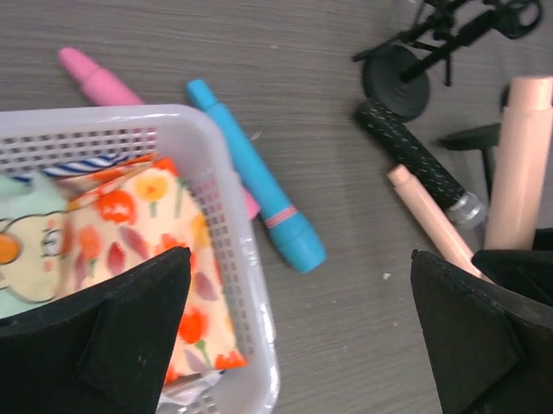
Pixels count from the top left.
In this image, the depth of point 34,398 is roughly 6.8 cm.
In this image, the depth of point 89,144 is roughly 30.3 cm.
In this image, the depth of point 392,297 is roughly 47.1 cm.
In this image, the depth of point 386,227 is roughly 48.3 cm.
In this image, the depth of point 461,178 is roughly 54.4 cm.
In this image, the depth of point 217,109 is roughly 39.3 cm.
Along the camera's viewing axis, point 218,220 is 32.3 cm out.
